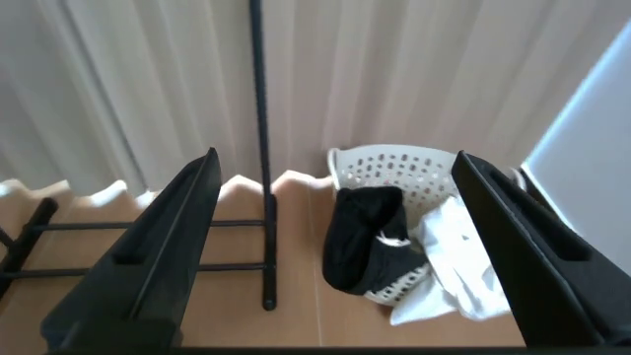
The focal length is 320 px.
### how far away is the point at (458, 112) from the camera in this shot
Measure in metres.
1.050

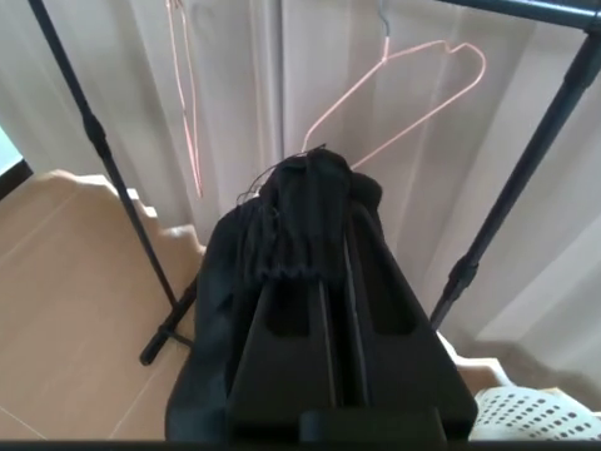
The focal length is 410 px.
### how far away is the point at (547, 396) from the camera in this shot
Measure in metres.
0.993

